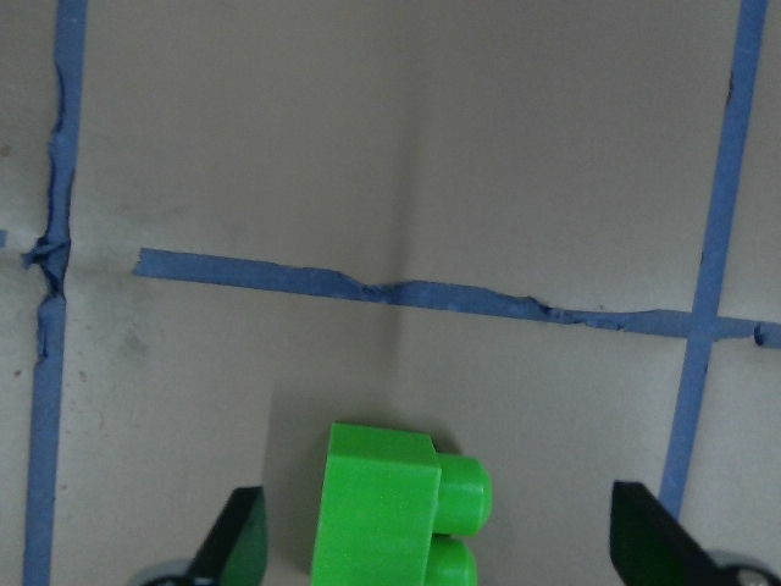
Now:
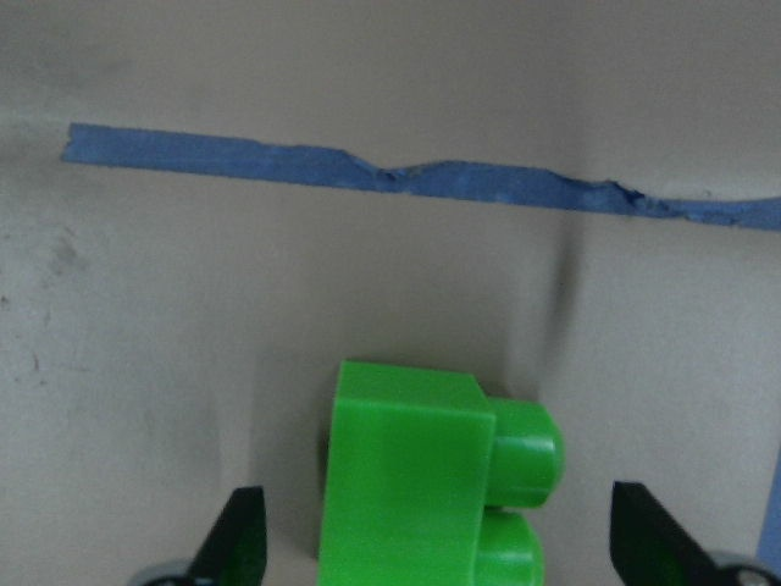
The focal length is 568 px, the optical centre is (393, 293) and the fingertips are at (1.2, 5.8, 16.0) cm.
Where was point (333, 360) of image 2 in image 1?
[326, 421]
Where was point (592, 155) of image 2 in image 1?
[517, 279]
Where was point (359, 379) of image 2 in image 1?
[344, 437]
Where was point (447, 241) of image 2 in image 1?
[411, 336]
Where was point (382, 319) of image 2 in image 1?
[363, 391]
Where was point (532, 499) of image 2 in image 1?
[468, 529]
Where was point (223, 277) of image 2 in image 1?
[247, 360]
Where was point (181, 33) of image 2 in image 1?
[225, 188]
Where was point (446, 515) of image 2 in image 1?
[404, 539]
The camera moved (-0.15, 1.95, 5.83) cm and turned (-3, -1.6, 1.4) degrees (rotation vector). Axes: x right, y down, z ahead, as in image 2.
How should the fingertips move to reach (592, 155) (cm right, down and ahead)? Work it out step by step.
Same point in image 1: (517, 279)
Lens distortion: small
With the camera's turn undone = (517, 279) rotated by (3, 1.6, -1.4) degrees = (533, 246)
Disparity in y = 246 - 155 = 91 px
Pixels from centre = 246 - 293 = -47 px
Depth = (focal length · move down - pixels from centre · move ahead) / disparity = (568 · 1.95 - (-47) · 5.83) / 91 = (1107.6 - (-274.01)) / 91 = 1381.61 / 91 = 15.2 cm
Right of the camera = (x - centre x) · depth / focal length = (592 - 393) · 15.2 / 568 = 5.3 cm
Down from the camera = (y - centre y) · depth / focal length = (155 - 293) · 15.2 / 568 = -3.7 cm
Offset = (right, down, depth) - fingertips = (5.3, -3.7, 15.2) - (1.2, 5.8, 16.0) = (4.1, -9.5, -0.8) cm
Is that point where the fingertips would close? no
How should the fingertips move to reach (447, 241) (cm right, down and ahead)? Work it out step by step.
Same point in image 1: (411, 336)
Lens distortion: small
With the camera's turn undone = (411, 336) rotated by (3, 1.6, -1.4) degrees = (428, 306)
Disparity in y = 306 - 241 = 65 px
Pixels from centre = 306 - 293 = 13 px
Depth = (focal length · move down - pixels from centre · move ahead) / disparity = (568 · 1.95 - 13 · 5.83) / 65 = (1107.6 - 75.79) / 65 = 1031.81 / 65 = 15.9 cm
Right of the camera = (x - centre x) · depth / focal length = (447 - 393) · 15.9 / 568 = 1.5 cm
Down from the camera = (y - centre y) · depth / focal length = (241 - 293) · 15.9 / 568 = -1.5 cm
Offset = (right, down, depth) - fingertips = (1.5, -1.5, 15.9) - (1.2, 5.8, 16.0) = (0.3, -7.3, -0.1) cm
Is that point where the fingertips would close? no
